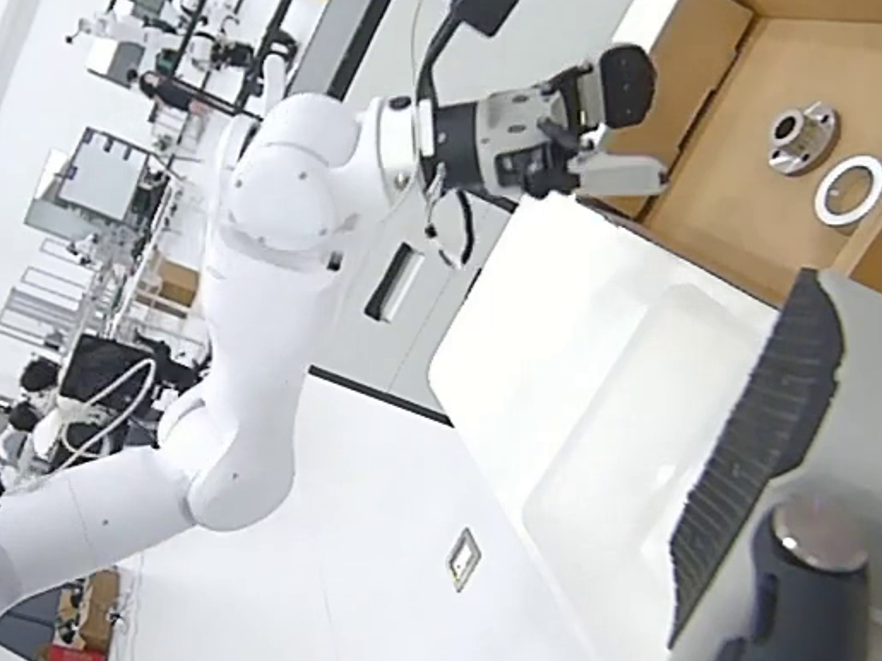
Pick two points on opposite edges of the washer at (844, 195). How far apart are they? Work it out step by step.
Actual size ≈ 5.3 cm
Edges: (819, 220), (879, 161)
Size in the image = √((879 - 819)² + (220 - 161)²) = 84 px
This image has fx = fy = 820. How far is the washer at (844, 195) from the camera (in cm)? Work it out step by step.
Distance from the camera = focal length · actual size / size in the image = 820 · 5.3 / 84 = 51.7 cm
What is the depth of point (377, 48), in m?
1.085
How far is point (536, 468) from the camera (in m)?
0.776
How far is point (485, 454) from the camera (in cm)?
88.1
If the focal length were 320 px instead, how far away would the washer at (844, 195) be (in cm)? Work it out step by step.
Distance from the camera = focal length · actual size / size in the image = 320 · 5.3 / 84 = 20.2 cm
